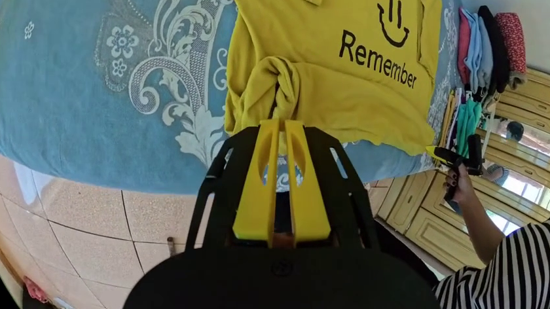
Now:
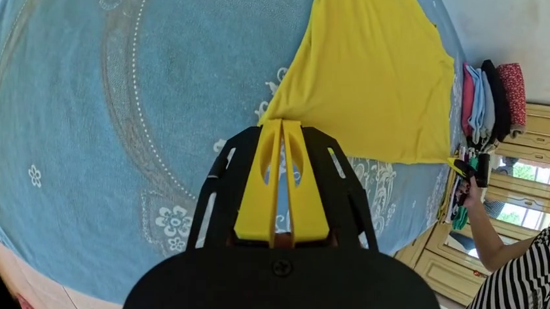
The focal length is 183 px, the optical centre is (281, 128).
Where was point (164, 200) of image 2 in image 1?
[118, 20]
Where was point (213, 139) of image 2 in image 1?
out of view
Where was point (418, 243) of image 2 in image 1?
[413, 201]
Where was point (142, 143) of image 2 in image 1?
out of view
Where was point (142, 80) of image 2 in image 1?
out of view
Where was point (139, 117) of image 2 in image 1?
out of view
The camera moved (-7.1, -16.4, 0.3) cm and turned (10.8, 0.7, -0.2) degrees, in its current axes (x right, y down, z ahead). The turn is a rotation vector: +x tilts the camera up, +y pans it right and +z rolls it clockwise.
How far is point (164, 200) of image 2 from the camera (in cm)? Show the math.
In image 1: (118, 20)
Lens distortion: too large to triangulate
Estimated depth ≈ 14.8 cm
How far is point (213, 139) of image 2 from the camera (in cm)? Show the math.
In image 1: out of view, so can't triangulate
Estimated depth ≈ 16.8 cm
